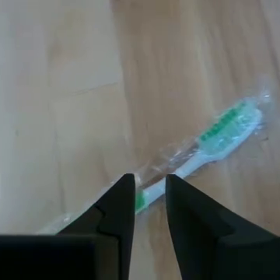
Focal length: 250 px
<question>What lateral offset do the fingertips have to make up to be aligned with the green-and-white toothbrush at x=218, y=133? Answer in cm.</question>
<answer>Right by 3.3 centimeters</answer>
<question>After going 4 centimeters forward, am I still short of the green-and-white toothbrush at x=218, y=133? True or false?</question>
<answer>False</answer>
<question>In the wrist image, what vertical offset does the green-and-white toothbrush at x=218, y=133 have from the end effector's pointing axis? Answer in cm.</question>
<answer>Up by 1.7 centimeters</answer>
